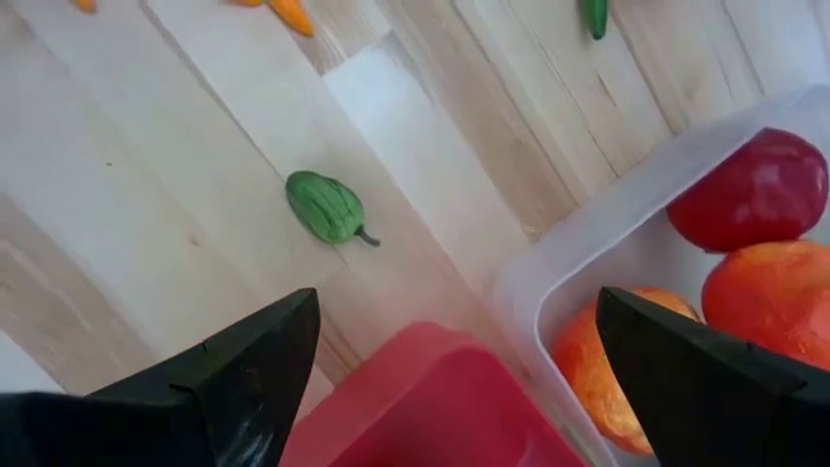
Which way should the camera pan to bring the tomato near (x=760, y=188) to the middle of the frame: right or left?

right

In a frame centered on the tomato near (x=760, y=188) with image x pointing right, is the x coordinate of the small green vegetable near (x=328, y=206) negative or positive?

negative

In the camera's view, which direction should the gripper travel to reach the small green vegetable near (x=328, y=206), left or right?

left

